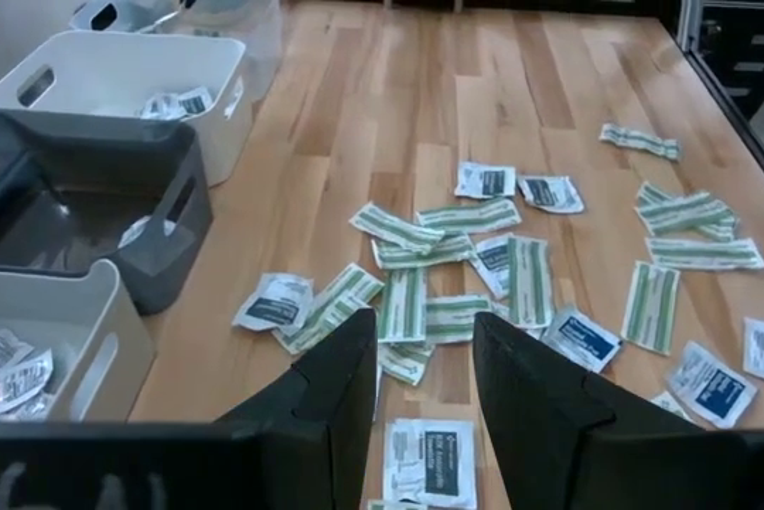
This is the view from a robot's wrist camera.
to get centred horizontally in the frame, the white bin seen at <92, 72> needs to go right.
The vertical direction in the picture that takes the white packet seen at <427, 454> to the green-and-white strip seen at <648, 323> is up.
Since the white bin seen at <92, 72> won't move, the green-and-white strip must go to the left in the image to meet it.
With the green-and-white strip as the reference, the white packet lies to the left in the picture.
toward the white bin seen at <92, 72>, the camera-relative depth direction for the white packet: farther
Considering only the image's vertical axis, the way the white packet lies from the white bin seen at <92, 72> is down.
